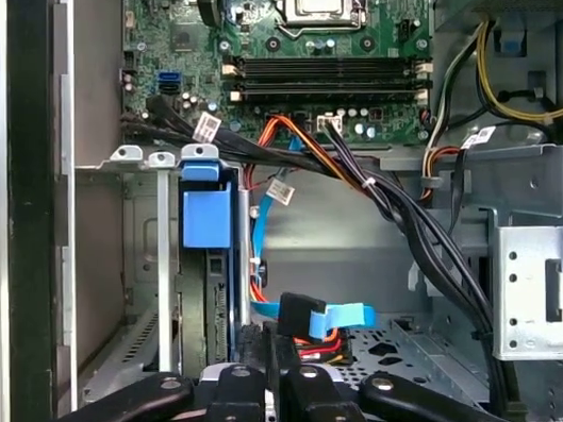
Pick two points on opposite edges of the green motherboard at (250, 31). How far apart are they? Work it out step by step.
Actual size ≈ 24.3 cm
Opposite edges: (125, 31), (429, 31)
Size in the image = 429 - 125 = 304 px
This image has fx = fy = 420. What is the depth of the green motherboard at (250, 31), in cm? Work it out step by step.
Depth = focal length · actual size / size in the image = 420 · 24.3 / 304 = 33.6 cm
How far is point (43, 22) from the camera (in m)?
0.179
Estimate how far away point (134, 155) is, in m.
0.194
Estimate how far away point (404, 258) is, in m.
0.350
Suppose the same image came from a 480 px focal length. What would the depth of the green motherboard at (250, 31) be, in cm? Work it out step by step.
Depth = focal length · actual size / size in the image = 480 · 24.3 / 304 = 38.4 cm
